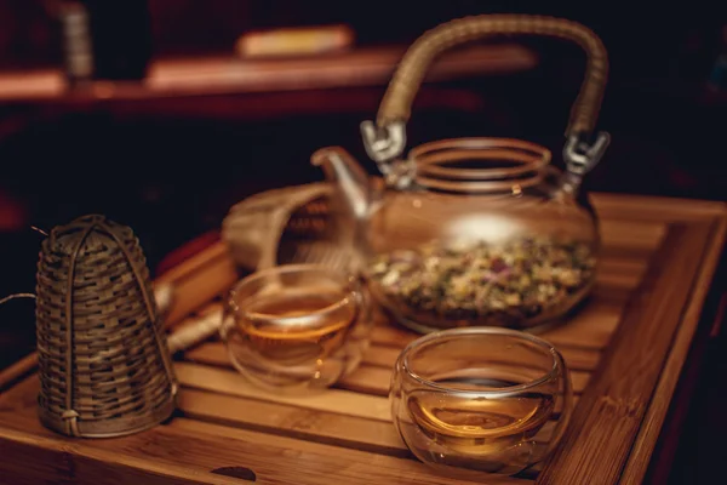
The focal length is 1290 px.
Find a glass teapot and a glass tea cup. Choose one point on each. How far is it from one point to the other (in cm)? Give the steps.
Glass teapot: pixel (474, 201), depth ≈ 65.5 cm
Glass tea cup: pixel (481, 400), depth ≈ 51.9 cm
Difference across the image ≈ 8.5 cm
Depth difference = 65.5 - 51.9 = 13.6 cm
Straight-line distance = √(difference across the image² + depth difference²) = √(8.5² + 13.6²) = 16.0 cm
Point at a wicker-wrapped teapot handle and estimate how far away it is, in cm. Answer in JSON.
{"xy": [475, 29], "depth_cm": 67.1}
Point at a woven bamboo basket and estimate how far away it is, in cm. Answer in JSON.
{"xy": [99, 332], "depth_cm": 54.6}
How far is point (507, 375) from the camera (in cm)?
56.7
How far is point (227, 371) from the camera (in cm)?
62.4
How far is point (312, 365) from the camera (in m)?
0.596
